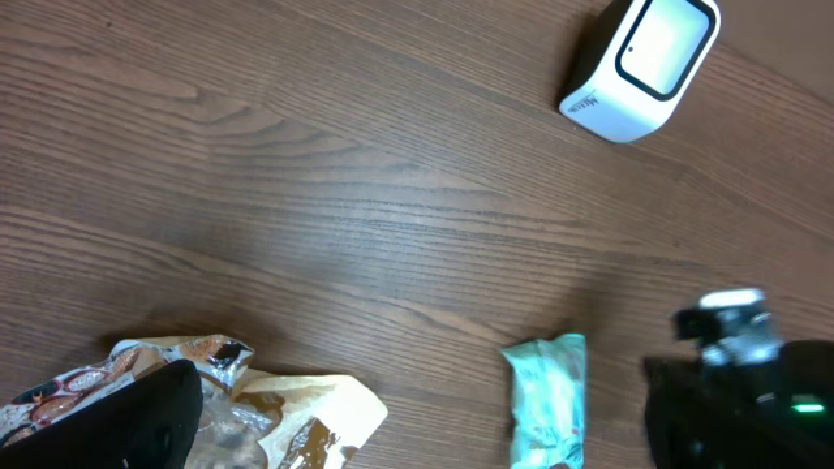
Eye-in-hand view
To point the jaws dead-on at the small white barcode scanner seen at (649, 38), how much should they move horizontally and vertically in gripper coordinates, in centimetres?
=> right 19.9 centimetres, then up 6.6 centimetres
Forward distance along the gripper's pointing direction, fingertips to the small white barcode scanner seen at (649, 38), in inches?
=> 13.0 inches
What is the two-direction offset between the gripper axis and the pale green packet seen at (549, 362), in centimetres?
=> right 12.3 centimetres, then down 21.4 centimetres
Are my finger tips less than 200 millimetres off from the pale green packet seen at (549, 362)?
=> no
